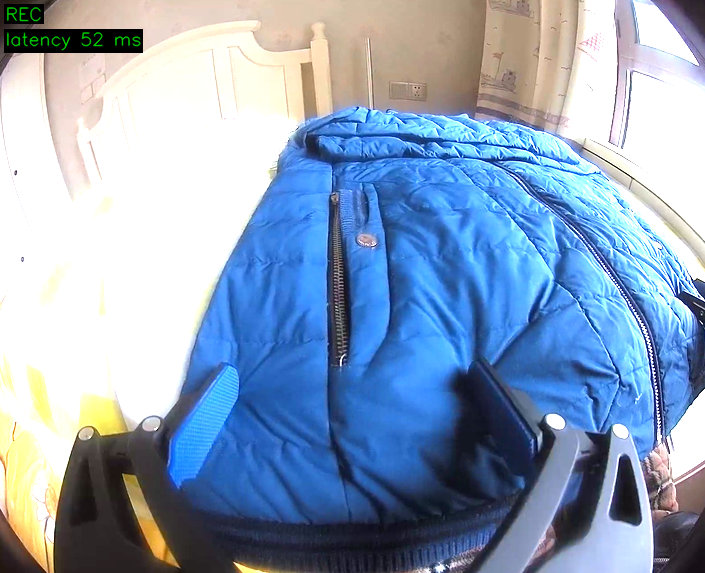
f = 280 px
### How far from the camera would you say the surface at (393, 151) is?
Approximately 286 millimetres

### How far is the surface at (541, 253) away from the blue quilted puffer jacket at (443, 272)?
Approximately 72 millimetres

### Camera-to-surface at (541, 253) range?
Approximately 140 millimetres

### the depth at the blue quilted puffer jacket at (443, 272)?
Approximately 134 millimetres

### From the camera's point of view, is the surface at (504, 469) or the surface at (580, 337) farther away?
The surface at (580, 337)

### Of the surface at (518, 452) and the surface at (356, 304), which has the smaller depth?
The surface at (518, 452)

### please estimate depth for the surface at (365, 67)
Approximately 921 millimetres

